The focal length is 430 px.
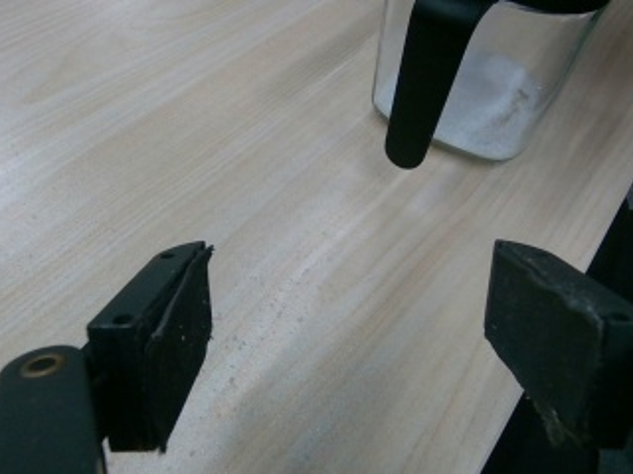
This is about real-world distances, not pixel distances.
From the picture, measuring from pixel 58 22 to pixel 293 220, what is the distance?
19.9cm

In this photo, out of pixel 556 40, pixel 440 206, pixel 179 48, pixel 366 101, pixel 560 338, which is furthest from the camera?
pixel 179 48

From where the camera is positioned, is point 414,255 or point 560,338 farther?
point 414,255

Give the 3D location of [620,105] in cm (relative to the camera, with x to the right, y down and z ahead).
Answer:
(15.0, -6.5, 21.0)

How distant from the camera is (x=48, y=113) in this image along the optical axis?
200mm

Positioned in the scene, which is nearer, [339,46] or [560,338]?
[560,338]

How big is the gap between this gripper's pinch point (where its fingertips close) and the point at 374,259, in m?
0.046

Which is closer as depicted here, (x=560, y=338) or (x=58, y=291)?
(x=560, y=338)

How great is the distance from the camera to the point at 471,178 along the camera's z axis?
0.181m

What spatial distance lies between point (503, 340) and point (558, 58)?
0.335ft

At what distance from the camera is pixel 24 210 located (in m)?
0.168

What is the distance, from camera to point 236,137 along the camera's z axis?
0.633 ft

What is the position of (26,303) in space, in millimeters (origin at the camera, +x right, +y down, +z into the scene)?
(-99, 23, 145)

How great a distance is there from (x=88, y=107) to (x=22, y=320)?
10.9 cm

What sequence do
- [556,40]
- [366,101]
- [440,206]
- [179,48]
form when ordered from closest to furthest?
[556,40], [440,206], [366,101], [179,48]

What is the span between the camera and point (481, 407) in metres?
0.128

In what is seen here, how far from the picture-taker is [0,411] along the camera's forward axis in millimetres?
54

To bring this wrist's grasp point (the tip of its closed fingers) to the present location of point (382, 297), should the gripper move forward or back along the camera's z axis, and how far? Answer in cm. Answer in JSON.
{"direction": "forward", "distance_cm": 3.6}

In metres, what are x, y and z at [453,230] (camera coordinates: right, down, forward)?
(0.053, -0.003, 0.166)

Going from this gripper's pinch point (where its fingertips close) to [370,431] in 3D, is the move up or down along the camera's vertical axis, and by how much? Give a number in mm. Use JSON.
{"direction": "down", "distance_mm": 49}

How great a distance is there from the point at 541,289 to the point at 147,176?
15.4 cm

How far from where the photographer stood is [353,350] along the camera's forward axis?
0.453 feet

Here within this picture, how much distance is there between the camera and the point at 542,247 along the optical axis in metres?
0.162

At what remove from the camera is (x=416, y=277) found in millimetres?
154

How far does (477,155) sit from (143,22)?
7.92 inches

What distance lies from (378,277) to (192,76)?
5.67 inches

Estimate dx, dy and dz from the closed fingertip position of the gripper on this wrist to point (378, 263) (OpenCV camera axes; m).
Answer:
(0.013, 0.002, 0.043)
